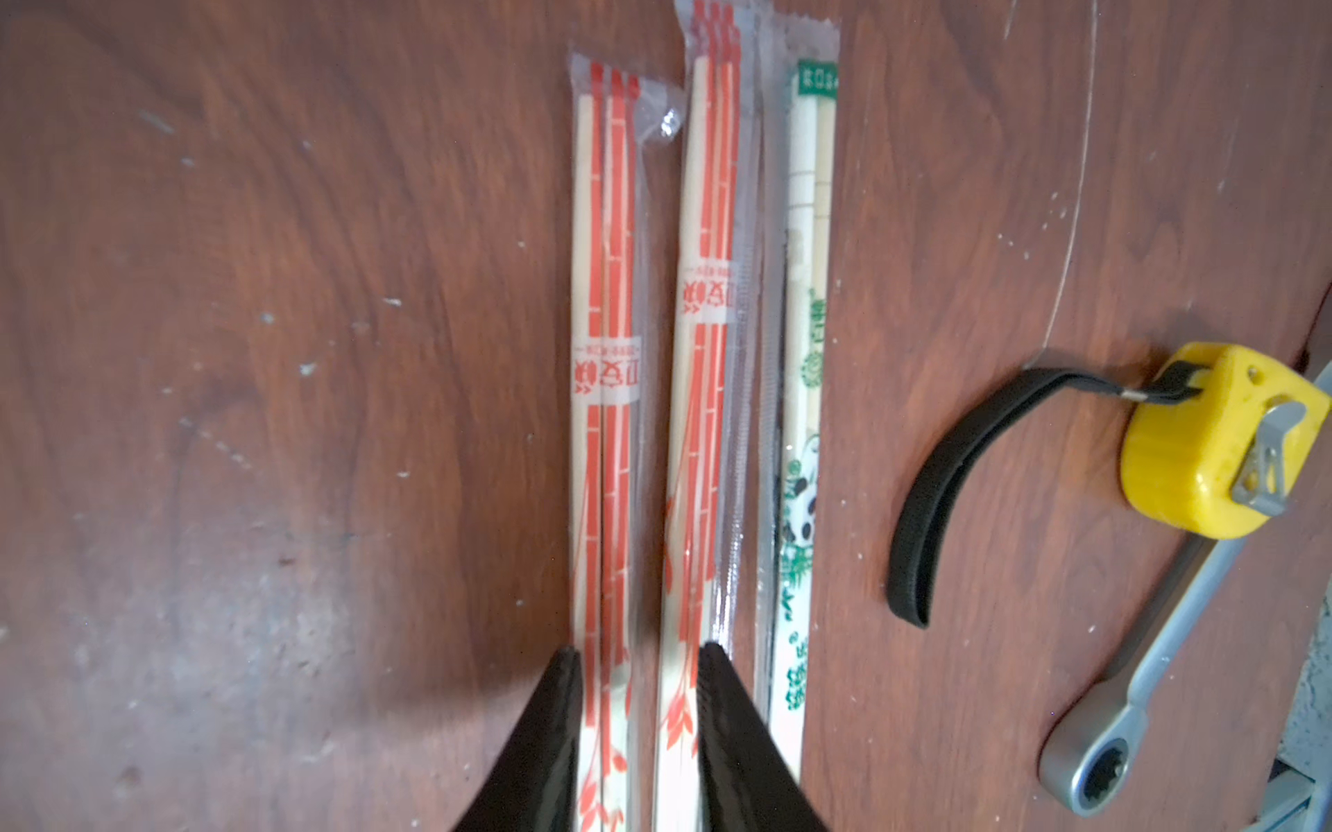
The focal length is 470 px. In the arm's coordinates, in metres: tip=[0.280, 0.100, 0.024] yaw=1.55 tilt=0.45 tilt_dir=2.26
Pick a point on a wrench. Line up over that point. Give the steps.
Wrench: at (1125, 692)
Where the gripper would land: (637, 644)
Offset right in the image ≈ 0.192 m
Offset up in the image ≈ -0.061 m
Image right, in the arm's axes = (cos(yaw), sin(yaw)) = (cos(1.55), sin(1.55)) = (0.021, 1.000)
Image up, in the arm's axes = (-sin(yaw), cos(yaw)) = (-1.000, 0.021)
Move = offset right × image right + offset up × image up = 0.192 × (0.021, 1.000) + (-0.061) × (-1.000, 0.021) = (0.065, 0.191) m
New position = tip + move = (0.280, 0.100) + (0.065, 0.191) = (0.345, 0.291) m
Length of the move = √(0.065² + 0.191²) = 0.202 m
Lined up before the move (within 0.02 m)? 0.202 ≥ 0.02, so no
